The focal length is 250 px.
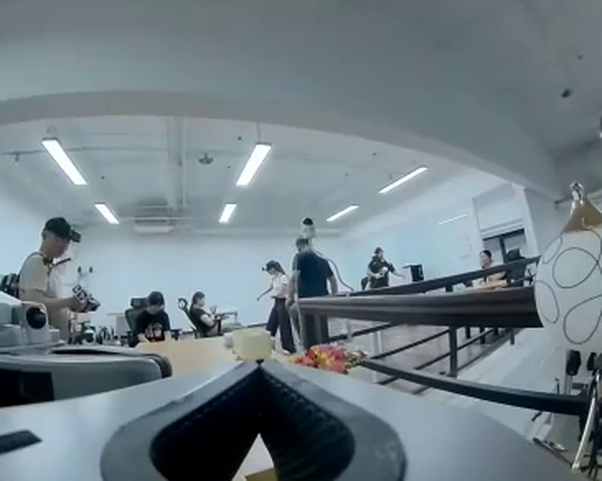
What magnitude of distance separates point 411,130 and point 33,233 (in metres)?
5.609

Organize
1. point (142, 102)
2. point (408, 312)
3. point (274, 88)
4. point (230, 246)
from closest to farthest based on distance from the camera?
point (408, 312) < point (142, 102) < point (274, 88) < point (230, 246)

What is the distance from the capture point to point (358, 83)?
1.703 m

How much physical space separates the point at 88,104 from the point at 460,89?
334.2 cm

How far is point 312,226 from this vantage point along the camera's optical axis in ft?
4.434

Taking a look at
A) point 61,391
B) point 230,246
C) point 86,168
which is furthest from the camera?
point 230,246

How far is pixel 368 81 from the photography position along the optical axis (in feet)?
5.757

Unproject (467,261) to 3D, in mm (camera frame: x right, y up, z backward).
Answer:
(2956, -352, -4099)

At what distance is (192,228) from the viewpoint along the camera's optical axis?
501.1cm

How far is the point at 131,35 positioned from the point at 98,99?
516mm

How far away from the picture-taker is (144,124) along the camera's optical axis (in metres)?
2.575

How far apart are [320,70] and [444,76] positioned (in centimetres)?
161.9

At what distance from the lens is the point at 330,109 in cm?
153.1

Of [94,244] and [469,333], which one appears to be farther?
[94,244]

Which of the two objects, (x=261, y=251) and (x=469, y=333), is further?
(x=261, y=251)

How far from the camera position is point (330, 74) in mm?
1604

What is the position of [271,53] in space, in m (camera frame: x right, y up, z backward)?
(-0.163, 1.248, -1.432)

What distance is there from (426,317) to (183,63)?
5.437 feet

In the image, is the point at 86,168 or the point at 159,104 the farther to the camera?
the point at 86,168

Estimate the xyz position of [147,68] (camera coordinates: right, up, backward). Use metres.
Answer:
(-0.815, 0.969, -1.059)

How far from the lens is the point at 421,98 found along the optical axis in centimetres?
201.3

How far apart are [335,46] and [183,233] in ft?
14.778

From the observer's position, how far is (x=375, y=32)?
196.6cm
